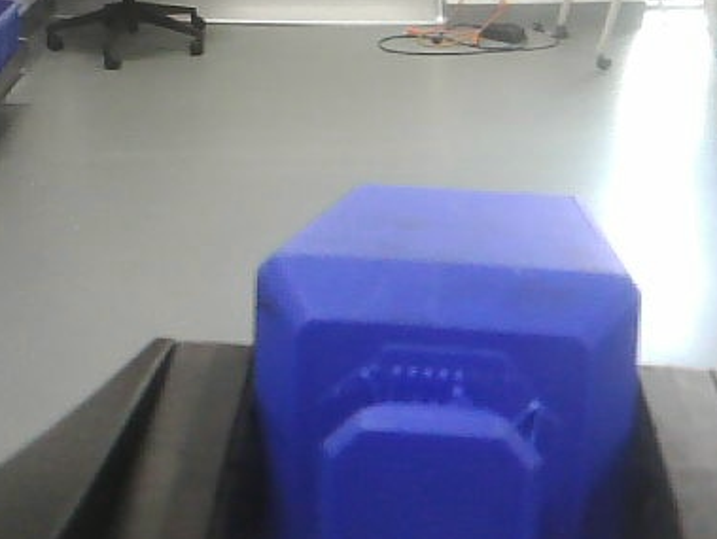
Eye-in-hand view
Where along the depth axis is the spot at pixel (284, 61), counting from the camera, in feet? Answer: 11.7
Depth of the spot at pixel (646, 475) from the viewer, in feet? Answer: 0.3
Can you estimate how far the spot at pixel (180, 101) is from the spot at pixel (562, 116), in feet? Answer: 4.2
